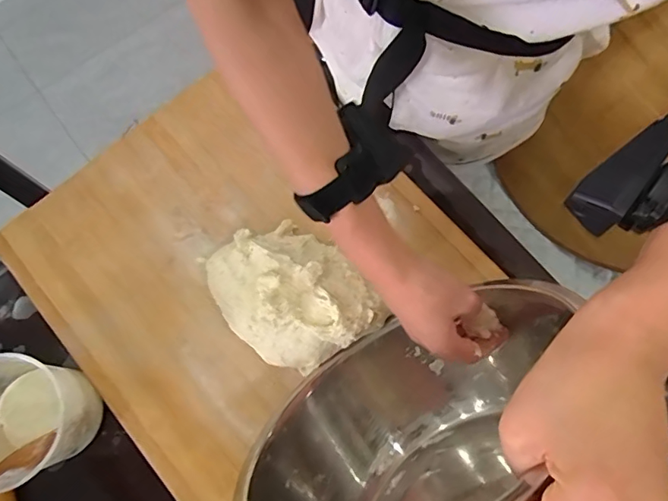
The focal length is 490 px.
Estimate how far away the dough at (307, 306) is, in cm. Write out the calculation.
Edge pixels: (236, 231), (337, 352)
Physical size ≈ 16.4 cm
Size in pixels = √((337 - 236)² + (352 - 231)²) = 158 px
Depth = focal length · physical size / size in pixels = 490 · 16.4 / 158 = 50.9 cm
